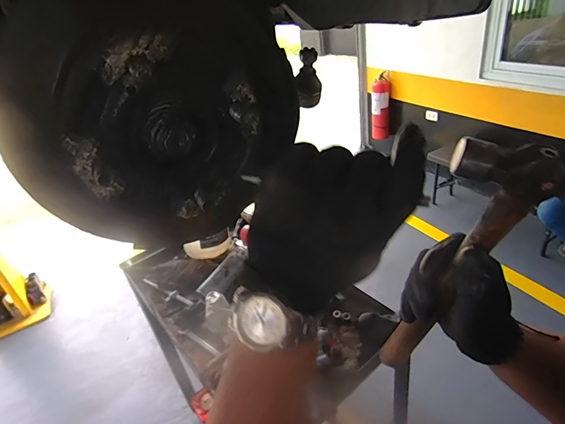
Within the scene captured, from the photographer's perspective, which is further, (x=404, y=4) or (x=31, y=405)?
(x=31, y=405)

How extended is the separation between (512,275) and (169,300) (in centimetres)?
182.4

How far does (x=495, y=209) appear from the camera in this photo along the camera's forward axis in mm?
269

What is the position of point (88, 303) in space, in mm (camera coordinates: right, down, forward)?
(-1237, 585, 2419)

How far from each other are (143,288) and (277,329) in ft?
3.313

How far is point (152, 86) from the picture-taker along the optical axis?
0.252 meters

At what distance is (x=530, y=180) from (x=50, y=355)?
2.520m

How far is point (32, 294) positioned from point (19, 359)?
41.2 centimetres

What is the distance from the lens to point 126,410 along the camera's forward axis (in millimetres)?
1710

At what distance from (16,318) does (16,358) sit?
312 mm

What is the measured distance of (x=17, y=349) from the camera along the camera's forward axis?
7.172 feet

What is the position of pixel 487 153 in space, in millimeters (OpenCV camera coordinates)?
(142, -40, 245)

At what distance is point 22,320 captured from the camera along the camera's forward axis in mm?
2355

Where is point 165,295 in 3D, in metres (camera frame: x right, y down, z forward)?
(-0.349, 0.253, 1.124)

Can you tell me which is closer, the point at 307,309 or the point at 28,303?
the point at 307,309

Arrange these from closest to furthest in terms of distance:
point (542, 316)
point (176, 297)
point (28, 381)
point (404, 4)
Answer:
point (404, 4) → point (176, 297) → point (542, 316) → point (28, 381)

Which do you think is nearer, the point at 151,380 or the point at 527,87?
the point at 151,380

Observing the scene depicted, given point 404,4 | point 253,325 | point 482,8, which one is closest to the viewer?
point 253,325

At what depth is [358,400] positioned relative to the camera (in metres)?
1.477

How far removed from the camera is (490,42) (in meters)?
2.094

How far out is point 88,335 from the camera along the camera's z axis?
2.181 metres

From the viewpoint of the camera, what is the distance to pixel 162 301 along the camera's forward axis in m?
1.115

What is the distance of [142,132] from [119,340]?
211.2 cm
